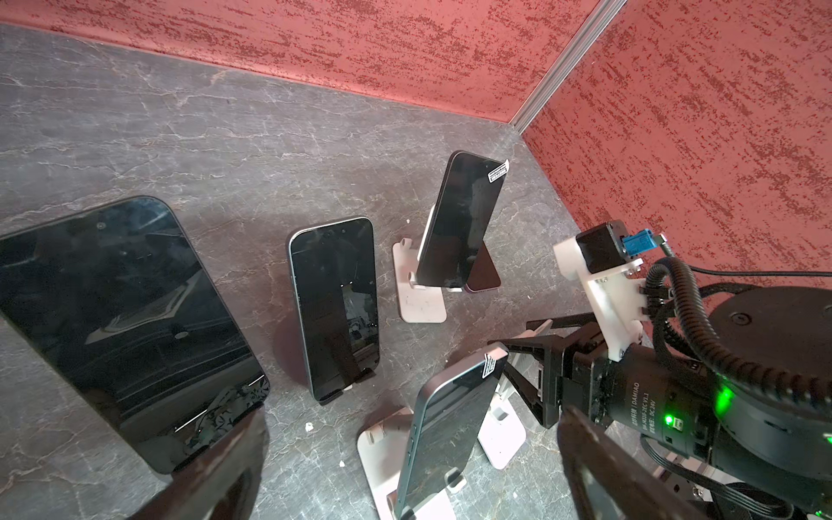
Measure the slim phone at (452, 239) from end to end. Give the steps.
True span ≈ 14.5 cm
Opposite edges: (437, 286), (481, 156)
Span in the image = √((481 − 437)² + (286 − 156)²) = 137 px
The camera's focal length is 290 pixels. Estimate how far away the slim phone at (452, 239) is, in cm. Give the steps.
Distance = focal length × true span / span in the image = 290 × 14.5 / 137 = 30.7 cm
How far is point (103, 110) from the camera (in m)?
0.33
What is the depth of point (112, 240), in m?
0.14
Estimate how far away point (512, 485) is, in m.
0.33
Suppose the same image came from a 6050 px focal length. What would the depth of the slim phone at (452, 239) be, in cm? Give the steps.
Distance = focal length × true span / span in the image = 6050 × 14.5 / 137 = 640.3 cm
